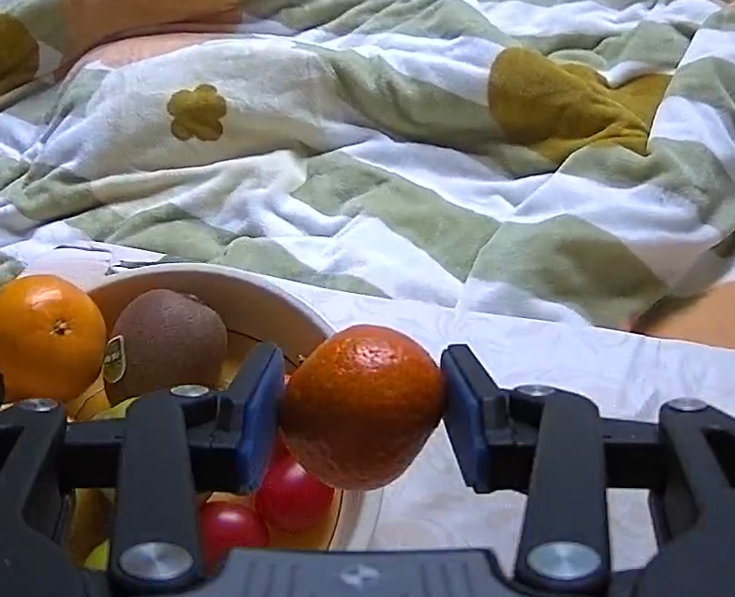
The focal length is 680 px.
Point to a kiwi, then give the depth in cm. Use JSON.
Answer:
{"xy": [168, 338], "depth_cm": 28.6}

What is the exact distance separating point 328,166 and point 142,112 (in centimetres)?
20.7

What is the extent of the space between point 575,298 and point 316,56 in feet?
1.214

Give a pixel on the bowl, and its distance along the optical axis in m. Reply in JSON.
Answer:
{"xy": [278, 298], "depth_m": 0.304}

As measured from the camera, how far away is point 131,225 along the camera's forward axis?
0.645m

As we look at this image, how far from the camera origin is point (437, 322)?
34.2 centimetres

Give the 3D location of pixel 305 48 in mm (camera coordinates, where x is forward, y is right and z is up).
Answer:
(680, -64, 256)

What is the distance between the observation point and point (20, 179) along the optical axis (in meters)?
0.706

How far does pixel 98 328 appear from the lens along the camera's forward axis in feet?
0.946

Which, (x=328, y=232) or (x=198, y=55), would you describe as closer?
(x=328, y=232)

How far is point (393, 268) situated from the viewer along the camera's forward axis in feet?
1.800

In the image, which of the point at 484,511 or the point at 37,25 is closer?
the point at 484,511

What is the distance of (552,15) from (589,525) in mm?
799

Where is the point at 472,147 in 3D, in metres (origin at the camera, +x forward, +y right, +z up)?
(0.644, 0.100, 0.142)

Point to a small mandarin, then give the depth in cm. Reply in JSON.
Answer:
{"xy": [361, 403], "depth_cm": 12.4}

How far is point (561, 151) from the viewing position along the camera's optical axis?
23.60 inches

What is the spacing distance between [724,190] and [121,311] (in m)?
0.478

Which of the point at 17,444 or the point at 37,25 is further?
the point at 37,25

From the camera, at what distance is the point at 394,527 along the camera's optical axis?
0.274 meters

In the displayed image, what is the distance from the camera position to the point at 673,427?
0.088 metres
